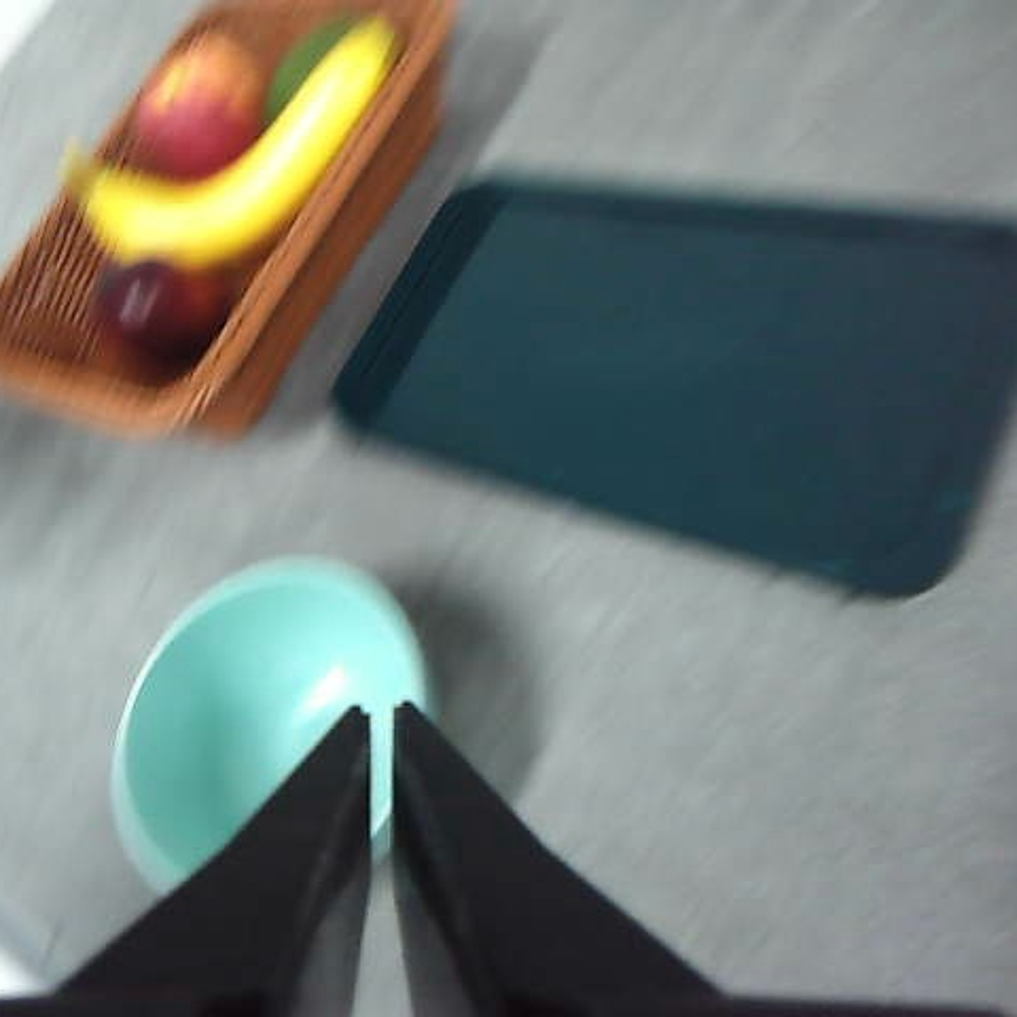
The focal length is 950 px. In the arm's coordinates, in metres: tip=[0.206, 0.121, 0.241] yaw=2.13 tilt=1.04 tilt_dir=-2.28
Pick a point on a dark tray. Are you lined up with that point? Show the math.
Dark tray: at (700, 371)
Where the gripper would land, going straight down: (702, 978)
Offset right in the picture: about 0.039 m
Offset up in the picture: about 0.215 m
Picture right, in the arm's axes = (cos(yaw), sin(yaw)) = (cos(2.13), sin(2.13)) = (-0.531, 0.848)
Picture up, in the arm's axes = (-sin(yaw), cos(yaw)) = (-0.848, -0.531)
Move = offset right * picture right + offset up * picture up = 0.039 * (-0.531, 0.848) + 0.215 * (-0.848, -0.531) = (-0.203, -0.081) m
Target = tip + move = (0.206, 0.121) + (-0.203, -0.081) = (0.003, 0.040) m
Distance to move = sqrt((-0.203)^2 + (-0.081)^2) = 0.219 m
Lined up (within 0.02 m)? 0.219 >= 0.02, so no
